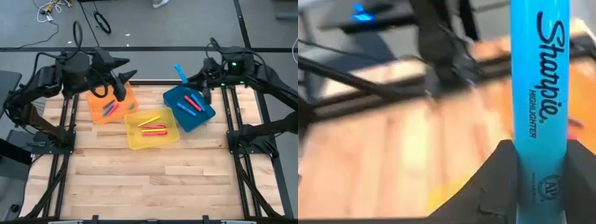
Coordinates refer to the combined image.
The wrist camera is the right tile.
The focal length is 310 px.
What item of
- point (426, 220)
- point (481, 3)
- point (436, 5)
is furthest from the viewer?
point (481, 3)

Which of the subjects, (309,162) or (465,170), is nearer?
(465,170)

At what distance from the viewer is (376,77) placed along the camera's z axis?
0.920m

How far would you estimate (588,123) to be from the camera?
592mm

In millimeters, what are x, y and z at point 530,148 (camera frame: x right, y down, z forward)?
(25, 11, 91)

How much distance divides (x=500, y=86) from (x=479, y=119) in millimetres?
116

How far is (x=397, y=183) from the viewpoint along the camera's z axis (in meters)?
0.636

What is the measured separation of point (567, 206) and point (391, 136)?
672 millimetres

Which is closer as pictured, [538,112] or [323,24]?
[538,112]

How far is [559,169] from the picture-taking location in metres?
0.089

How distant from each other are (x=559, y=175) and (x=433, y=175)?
54.7 centimetres

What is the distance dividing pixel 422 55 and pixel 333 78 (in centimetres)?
20.3

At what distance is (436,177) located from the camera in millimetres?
618

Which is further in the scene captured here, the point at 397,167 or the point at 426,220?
the point at 397,167

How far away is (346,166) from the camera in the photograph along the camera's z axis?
710 mm

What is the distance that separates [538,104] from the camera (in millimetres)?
86

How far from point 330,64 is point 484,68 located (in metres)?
0.523

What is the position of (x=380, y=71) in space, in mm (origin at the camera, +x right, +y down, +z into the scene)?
(-185, -116, 933)

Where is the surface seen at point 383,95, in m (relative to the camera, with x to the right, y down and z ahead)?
(-0.151, -0.040, 0.800)

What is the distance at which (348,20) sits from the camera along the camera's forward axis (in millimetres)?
1079

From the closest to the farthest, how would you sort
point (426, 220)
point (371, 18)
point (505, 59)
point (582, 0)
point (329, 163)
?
point (426, 220) < point (329, 163) < point (505, 59) < point (371, 18) < point (582, 0)

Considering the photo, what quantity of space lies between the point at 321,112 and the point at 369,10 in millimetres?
407

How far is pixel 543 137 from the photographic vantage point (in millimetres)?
89
